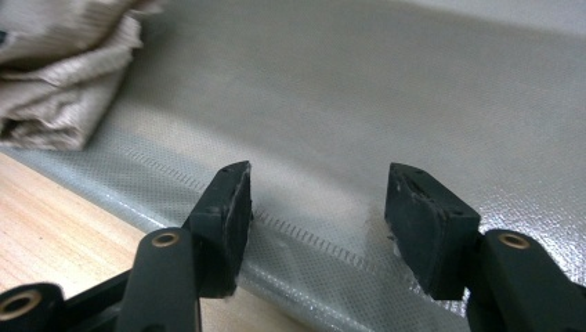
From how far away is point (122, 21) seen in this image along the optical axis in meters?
0.140

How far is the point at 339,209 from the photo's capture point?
10.0 cm

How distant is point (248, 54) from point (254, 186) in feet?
0.293

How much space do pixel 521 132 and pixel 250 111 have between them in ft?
0.355

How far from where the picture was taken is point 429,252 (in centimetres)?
6.8

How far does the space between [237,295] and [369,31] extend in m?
0.151

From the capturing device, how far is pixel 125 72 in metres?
0.158

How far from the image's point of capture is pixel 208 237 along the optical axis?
6.7 centimetres

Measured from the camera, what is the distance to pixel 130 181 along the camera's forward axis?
112 millimetres

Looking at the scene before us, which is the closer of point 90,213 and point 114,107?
point 90,213

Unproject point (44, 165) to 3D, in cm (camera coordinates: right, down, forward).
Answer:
(-10.0, 0.0, 12.0)

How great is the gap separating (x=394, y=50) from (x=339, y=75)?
0.120ft

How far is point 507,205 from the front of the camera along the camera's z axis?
0.096m

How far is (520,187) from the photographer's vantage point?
98 millimetres

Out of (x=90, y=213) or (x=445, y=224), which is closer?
(x=445, y=224)

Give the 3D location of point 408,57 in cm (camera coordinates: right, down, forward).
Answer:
(5.9, -5.5, 15.2)

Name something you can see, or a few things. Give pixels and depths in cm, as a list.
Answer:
- cloth [62,76]: 11.9 cm
